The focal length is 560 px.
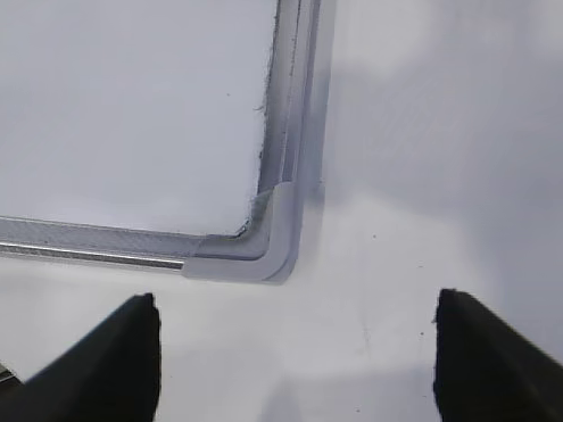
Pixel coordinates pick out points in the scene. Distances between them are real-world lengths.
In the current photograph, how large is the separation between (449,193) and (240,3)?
14.5 cm

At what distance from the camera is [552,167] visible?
274mm

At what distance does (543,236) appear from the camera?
26.7 cm

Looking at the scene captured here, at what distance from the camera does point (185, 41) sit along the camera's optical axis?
0.948ft

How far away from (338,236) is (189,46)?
4.86 inches

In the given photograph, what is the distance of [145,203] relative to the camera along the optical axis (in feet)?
0.888

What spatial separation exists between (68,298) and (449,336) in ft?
0.687

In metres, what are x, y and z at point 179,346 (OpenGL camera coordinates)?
(-0.048, -0.063, -0.263)

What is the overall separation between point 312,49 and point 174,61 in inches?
2.79

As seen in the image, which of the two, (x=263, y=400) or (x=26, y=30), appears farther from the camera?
(x=26, y=30)

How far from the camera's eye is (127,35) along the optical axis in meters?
0.292

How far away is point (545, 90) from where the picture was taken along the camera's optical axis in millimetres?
283

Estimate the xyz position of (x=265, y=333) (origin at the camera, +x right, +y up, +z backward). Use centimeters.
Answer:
(-0.7, -5.8, -26.3)

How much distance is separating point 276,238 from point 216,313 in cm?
4.7

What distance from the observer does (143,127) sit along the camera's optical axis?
0.280m

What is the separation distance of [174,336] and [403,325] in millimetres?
107

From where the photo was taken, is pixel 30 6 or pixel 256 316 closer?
pixel 256 316

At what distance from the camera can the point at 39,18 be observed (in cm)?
29.7

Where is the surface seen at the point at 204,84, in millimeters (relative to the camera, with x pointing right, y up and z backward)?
(-39, 64, -283)

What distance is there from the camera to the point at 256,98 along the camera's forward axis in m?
0.279

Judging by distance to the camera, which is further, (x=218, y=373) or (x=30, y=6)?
(x=30, y=6)
